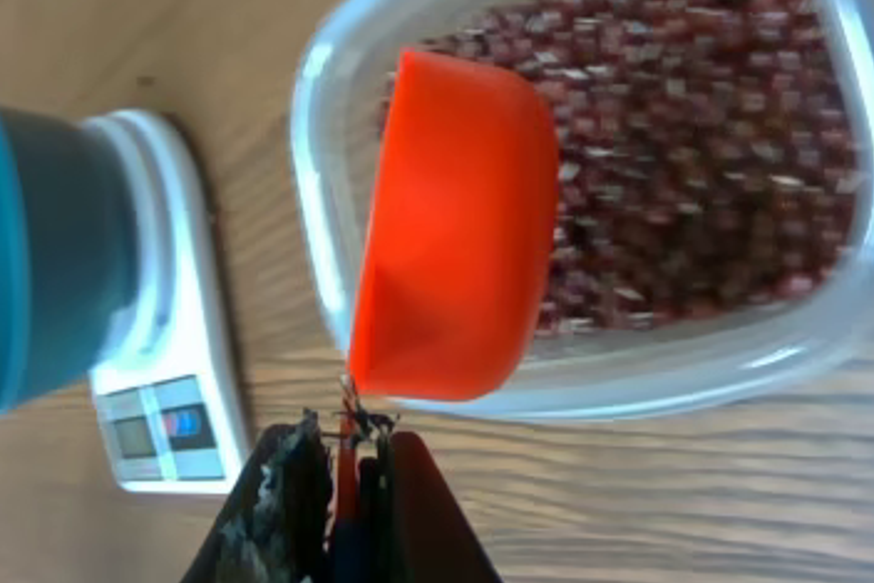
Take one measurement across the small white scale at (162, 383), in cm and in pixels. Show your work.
True size ~ 21.4 cm
Edge pixels: (116, 112), (183, 493)
Size in pixels = sqrt((183 - 116)**2 + (493 - 112)**2) = 387 px
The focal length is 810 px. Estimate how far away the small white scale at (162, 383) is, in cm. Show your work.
Distance from the camera = focal length * true size / size in pixels = 810 * 21.4 / 387 = 44.8 cm
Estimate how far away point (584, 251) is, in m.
0.209
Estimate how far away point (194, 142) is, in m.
0.450
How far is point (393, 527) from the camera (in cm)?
6.9
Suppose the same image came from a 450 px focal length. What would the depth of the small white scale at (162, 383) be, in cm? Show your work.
Distance from the camera = focal length * true size / size in pixels = 450 * 21.4 / 387 = 24.9 cm
